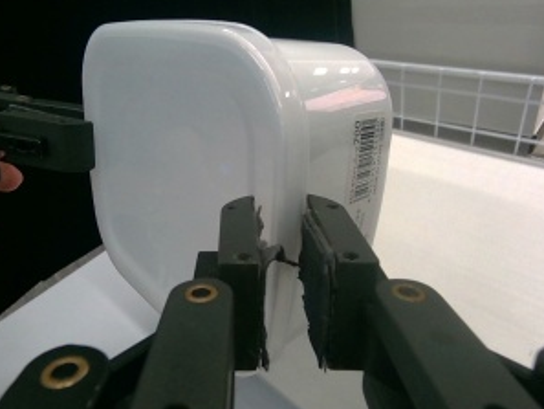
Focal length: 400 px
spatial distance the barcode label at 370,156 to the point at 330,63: 4.2 centimeters
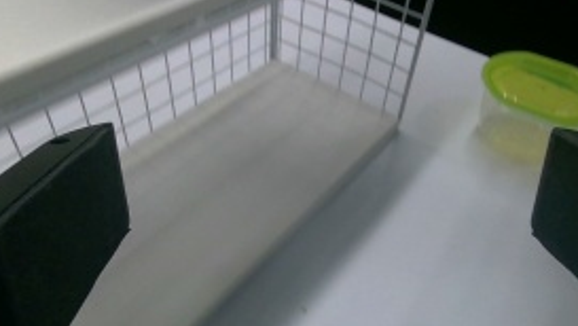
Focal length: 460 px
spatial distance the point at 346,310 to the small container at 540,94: 26.6 centimeters
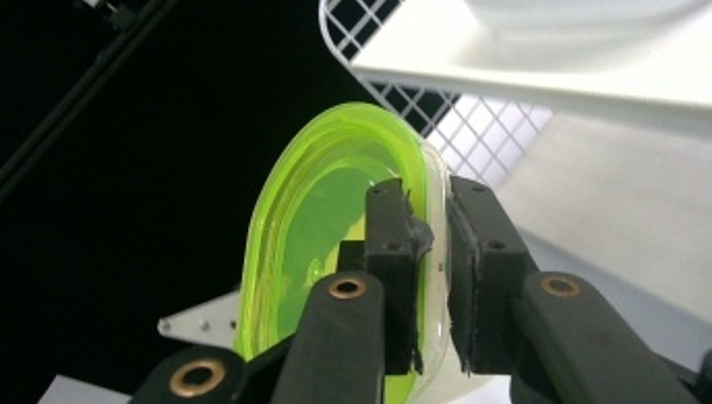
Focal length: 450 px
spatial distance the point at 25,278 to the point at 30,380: 27.7 centimeters
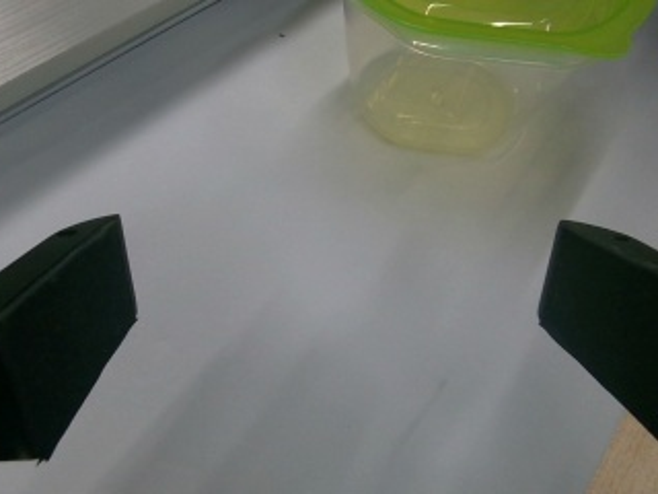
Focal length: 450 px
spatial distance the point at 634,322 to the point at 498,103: 15.5 centimeters
